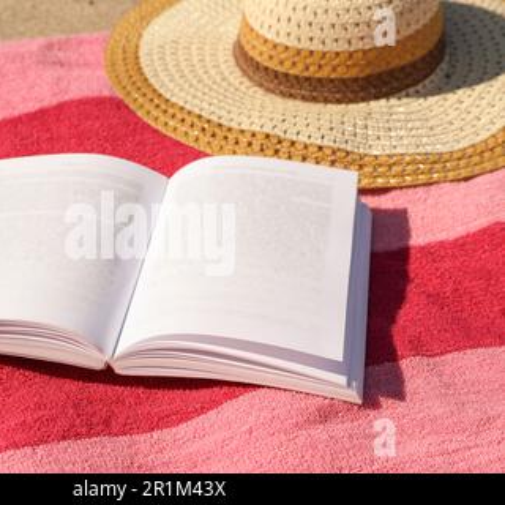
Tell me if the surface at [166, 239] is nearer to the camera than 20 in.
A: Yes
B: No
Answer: B
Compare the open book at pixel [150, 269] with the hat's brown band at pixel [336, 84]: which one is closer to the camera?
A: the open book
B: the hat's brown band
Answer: A
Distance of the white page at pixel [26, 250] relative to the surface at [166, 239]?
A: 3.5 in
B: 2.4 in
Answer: A
